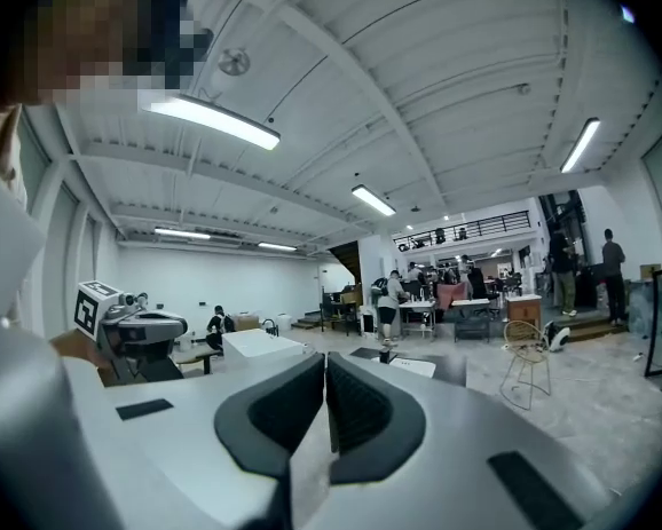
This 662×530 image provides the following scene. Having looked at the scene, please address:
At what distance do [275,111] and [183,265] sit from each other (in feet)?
13.877

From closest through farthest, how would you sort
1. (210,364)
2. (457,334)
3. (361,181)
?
(210,364) < (361,181) < (457,334)

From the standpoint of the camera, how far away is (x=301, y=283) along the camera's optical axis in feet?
19.073

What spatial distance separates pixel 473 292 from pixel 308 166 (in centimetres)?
430.5

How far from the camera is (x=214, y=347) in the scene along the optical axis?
2899 millimetres

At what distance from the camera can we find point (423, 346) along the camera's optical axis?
2867 mm

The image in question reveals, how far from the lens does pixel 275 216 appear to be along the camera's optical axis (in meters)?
3.474

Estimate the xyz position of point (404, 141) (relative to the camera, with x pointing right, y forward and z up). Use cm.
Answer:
(76.3, 148.0, 128.4)

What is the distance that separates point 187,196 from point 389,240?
415.0 cm

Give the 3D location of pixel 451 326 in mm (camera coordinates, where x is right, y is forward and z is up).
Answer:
(2495, 3004, -1272)

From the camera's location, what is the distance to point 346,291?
4868mm

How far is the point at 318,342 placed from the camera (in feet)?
12.445

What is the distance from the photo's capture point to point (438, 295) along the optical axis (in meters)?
3.512

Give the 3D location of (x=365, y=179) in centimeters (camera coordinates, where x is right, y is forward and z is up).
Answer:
(53.1, 243.8, 131.0)

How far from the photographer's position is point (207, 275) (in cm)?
398.0

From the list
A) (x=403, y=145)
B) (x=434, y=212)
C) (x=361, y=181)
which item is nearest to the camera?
(x=403, y=145)

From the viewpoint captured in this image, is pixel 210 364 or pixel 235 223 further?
pixel 235 223

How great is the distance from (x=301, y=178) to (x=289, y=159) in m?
0.411

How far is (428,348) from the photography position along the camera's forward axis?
2.697 metres

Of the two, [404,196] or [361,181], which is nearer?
[361,181]

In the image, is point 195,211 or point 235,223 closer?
point 195,211

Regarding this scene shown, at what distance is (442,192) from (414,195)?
1.726 ft

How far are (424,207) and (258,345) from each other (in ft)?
13.204
